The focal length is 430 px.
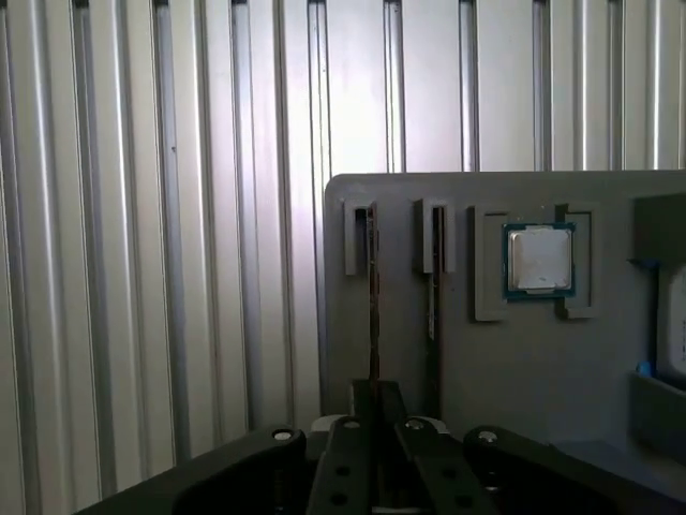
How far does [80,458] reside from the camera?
223 millimetres

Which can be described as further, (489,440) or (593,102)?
(593,102)

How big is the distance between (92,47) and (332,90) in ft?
0.407

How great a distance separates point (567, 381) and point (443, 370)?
68 mm

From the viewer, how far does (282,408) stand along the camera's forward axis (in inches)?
8.87

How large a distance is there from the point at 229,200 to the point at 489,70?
0.151m

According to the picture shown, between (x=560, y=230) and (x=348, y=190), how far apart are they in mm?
105

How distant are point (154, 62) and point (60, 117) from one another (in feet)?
0.183

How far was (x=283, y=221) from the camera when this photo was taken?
0.221 meters

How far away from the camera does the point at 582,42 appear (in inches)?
8.70

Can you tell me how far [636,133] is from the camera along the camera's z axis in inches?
8.84

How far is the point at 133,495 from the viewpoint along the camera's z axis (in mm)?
77

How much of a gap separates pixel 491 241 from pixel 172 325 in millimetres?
169

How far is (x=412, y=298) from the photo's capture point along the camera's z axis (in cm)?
21.5

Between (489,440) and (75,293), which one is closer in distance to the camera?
(489,440)

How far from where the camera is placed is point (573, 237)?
0.207 meters

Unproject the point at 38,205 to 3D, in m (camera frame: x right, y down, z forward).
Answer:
(-0.158, -0.029, 0.216)

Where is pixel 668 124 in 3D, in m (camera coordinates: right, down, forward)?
(0.174, -0.074, 0.225)

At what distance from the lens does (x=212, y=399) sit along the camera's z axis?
0.736ft

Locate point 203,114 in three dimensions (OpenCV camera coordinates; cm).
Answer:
(-7.2, -7.6, 21.7)
